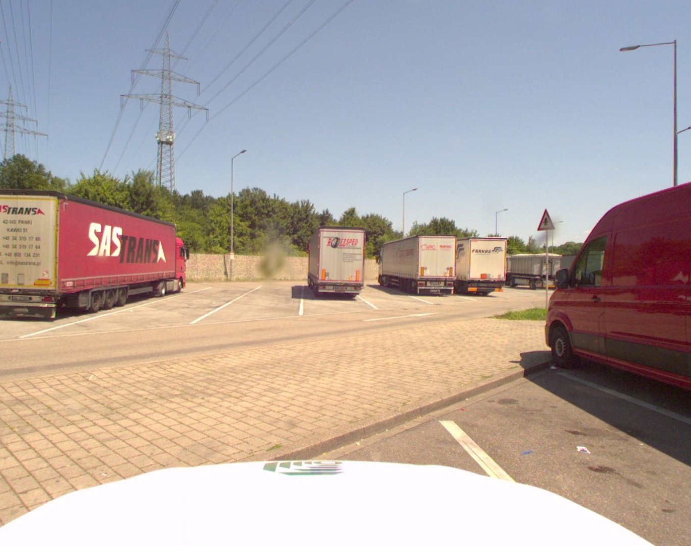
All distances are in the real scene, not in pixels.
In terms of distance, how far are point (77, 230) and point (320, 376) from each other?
41.1 feet

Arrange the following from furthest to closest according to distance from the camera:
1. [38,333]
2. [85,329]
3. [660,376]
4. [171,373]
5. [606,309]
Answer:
1. [85,329]
2. [38,333]
3. [606,309]
4. [171,373]
5. [660,376]

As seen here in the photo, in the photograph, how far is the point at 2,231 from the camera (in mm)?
14000

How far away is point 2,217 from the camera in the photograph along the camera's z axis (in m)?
14.0

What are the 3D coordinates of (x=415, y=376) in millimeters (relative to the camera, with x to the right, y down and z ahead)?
(950, 1456, 7084)

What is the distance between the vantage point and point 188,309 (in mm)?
19649

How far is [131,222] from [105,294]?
12.9ft

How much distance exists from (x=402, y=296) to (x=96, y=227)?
19302 mm

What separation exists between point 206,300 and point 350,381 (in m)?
19.0

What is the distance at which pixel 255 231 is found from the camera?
5489 cm

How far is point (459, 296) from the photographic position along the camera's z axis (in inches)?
1301

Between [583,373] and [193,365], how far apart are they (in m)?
6.01

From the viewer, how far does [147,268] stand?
22.6 meters

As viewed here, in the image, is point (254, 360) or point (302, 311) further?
point (302, 311)

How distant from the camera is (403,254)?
3724cm

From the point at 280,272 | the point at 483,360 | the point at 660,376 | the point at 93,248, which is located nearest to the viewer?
the point at 660,376

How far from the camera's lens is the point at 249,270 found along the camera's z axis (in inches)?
1962

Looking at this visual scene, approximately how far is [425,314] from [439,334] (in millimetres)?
7411

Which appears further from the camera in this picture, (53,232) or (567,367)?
(53,232)

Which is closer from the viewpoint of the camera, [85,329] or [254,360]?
[254,360]

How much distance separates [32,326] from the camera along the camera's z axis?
1338 centimetres

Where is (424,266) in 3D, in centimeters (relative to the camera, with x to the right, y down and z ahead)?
(490, -41, 3255)

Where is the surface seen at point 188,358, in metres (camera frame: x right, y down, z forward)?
(-2.58, 1.36, 7.65)
